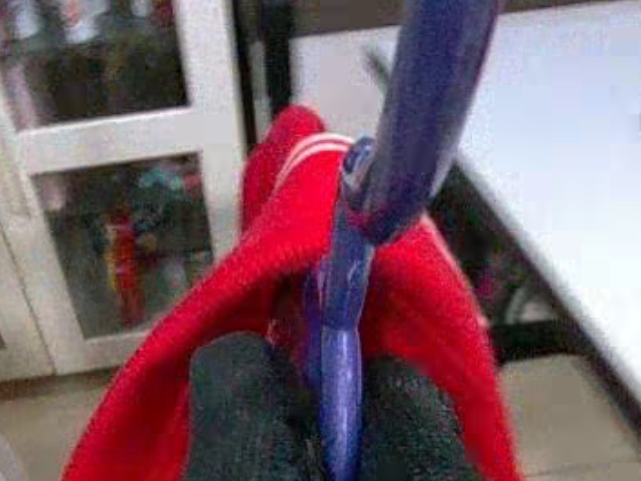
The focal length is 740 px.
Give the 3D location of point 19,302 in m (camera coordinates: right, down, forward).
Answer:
(-0.460, 0.093, 1.083)

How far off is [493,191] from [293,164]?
0.228 m

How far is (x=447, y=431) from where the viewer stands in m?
0.072

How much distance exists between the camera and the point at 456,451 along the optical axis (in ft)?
0.226

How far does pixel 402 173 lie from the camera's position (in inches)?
2.48

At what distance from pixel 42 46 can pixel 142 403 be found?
0.925 m

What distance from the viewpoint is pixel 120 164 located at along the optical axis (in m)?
1.011

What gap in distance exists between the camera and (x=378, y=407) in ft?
0.248

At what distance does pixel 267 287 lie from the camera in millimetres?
100

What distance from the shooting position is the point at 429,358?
108 millimetres

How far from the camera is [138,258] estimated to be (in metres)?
1.110

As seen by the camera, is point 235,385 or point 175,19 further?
point 175,19

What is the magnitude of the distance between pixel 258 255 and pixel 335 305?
21 mm

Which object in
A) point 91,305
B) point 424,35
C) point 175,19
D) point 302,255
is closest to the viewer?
point 424,35

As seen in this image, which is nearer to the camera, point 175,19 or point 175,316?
point 175,316

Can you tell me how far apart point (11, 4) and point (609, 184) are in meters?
0.812

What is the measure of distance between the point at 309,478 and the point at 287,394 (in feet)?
0.036

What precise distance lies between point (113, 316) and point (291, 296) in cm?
110.6

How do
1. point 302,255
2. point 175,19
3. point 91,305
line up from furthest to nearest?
point 91,305 → point 175,19 → point 302,255

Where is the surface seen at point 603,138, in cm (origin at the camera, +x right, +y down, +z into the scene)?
(13.7, -4.9, 37.4)

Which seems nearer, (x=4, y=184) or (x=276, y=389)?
(x=276, y=389)

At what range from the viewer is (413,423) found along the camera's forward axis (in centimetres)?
7.2

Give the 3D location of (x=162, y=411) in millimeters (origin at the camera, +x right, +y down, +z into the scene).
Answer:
(-23, 25, 106)
